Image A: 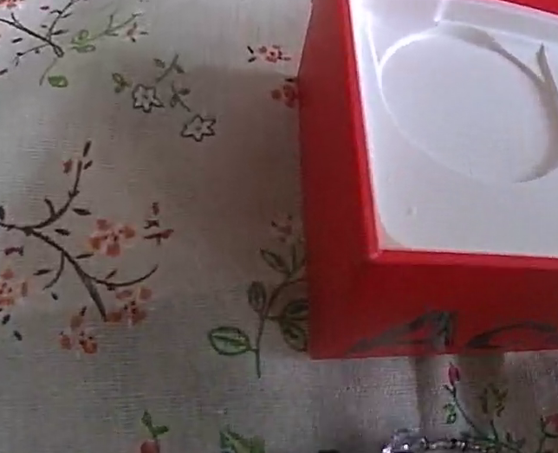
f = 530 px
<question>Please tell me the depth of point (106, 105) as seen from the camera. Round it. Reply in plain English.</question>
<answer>Roughly 0.14 metres.</answer>
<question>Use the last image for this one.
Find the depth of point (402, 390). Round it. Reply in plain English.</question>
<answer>Close to 0.12 metres.</answer>
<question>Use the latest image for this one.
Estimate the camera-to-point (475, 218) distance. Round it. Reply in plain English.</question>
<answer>Its depth is about 0.11 metres.</answer>
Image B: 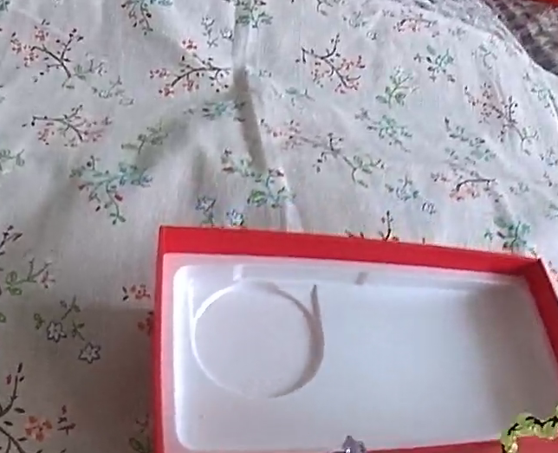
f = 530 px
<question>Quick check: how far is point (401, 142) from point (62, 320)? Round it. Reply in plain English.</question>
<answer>The distance is about 0.27 metres.</answer>
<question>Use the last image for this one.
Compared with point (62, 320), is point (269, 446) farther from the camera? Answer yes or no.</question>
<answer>No</answer>
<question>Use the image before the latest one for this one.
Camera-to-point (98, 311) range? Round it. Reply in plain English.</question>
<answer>Estimated at 0.12 metres.</answer>
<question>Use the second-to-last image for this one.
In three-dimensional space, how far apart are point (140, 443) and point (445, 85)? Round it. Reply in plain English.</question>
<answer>0.11 metres</answer>
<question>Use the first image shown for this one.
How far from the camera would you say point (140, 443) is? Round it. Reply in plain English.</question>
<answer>About 0.11 metres.</answer>
